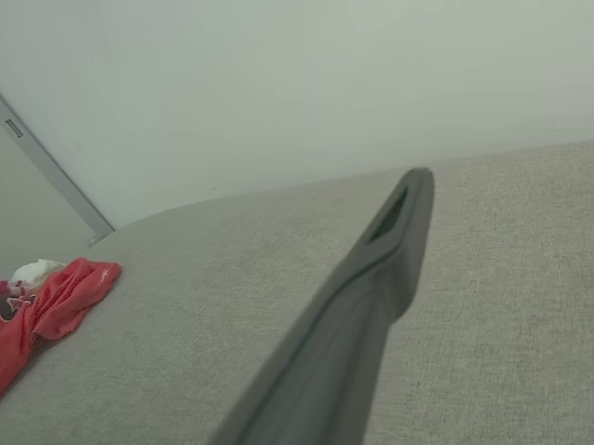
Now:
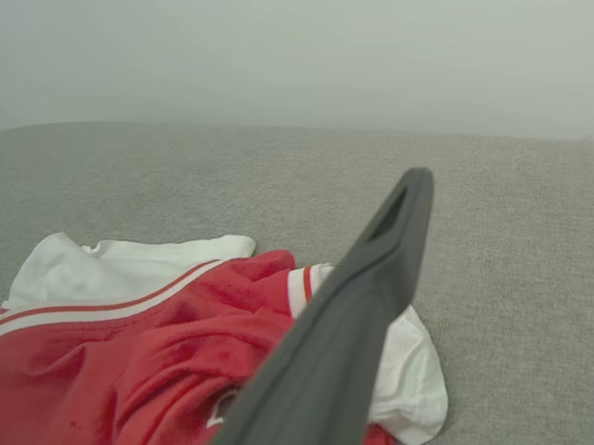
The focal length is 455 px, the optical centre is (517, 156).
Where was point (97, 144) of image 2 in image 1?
[209, 219]
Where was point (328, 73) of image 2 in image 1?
[392, 119]
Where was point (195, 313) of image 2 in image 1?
hidden
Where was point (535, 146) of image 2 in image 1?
[593, 146]
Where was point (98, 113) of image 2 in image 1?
[204, 195]
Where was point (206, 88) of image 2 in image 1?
[290, 155]
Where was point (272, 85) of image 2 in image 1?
[345, 140]
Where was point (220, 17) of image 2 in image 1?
[291, 89]
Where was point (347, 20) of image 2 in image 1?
[400, 68]
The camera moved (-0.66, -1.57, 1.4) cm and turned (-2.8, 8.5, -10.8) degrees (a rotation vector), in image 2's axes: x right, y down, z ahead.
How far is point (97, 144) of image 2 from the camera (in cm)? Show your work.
Same point in image 1: (209, 219)
Lens distortion: too large to triangulate
Estimated depth ≈ 47.8 cm
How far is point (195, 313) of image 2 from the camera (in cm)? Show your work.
Same point in image 1: hidden, so can't triangulate
Estimated depth ≈ 22.9 cm
